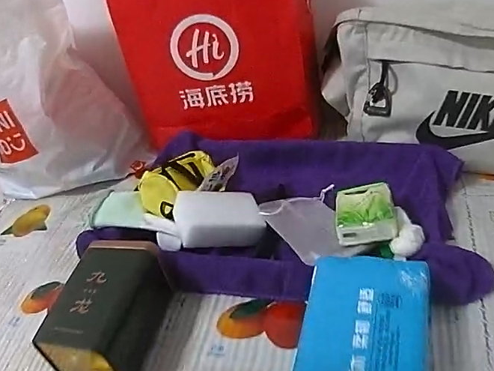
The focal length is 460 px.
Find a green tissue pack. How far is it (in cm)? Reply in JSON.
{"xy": [364, 212], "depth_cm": 41.9}
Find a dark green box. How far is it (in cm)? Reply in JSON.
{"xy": [102, 312], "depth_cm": 33.4}
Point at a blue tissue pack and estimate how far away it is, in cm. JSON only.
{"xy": [357, 357], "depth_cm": 28.8}
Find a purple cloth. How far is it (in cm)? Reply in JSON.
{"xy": [357, 169], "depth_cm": 52.7}
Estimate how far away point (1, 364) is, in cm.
37.8
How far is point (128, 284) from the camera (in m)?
0.356
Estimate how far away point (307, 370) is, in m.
0.288
